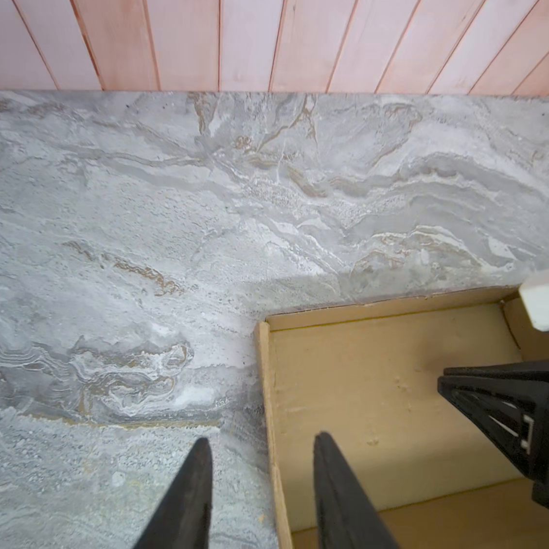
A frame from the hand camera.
Q: Is the box at (x=354, y=363) sitting left or right of the fingertips?
A: In this image, the box at (x=354, y=363) sits on the gripper's right.
Q: please estimate depth for the box at (x=354, y=363)
A: As far as I can tell, the box at (x=354, y=363) is 315 millimetres from the camera.
